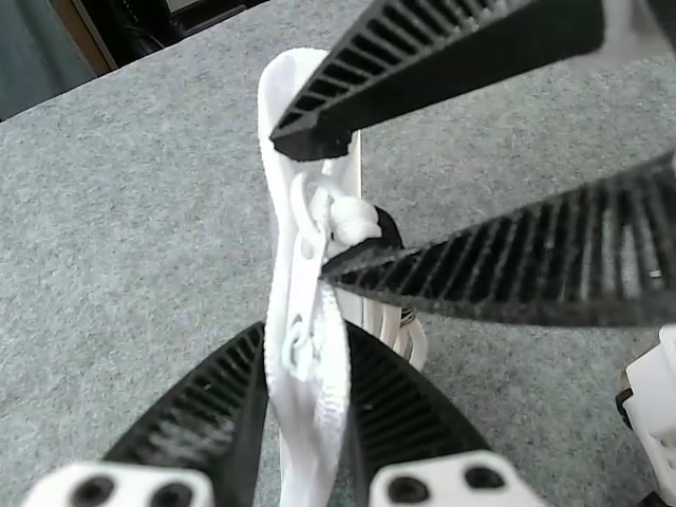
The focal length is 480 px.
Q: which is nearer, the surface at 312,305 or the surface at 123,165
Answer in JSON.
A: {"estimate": "surface at 312,305"}
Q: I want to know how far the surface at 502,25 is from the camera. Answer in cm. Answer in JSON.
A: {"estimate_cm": 8.0}
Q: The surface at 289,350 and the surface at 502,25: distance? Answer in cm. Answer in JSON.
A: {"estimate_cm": 7.4}
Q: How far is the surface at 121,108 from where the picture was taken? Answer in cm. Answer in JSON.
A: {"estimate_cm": 46.2}
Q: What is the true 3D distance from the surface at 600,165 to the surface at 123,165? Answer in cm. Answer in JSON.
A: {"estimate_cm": 39.6}
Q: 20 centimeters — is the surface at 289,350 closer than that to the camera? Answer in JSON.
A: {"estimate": true}
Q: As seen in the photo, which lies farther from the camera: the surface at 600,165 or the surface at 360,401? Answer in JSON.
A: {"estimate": "surface at 600,165"}
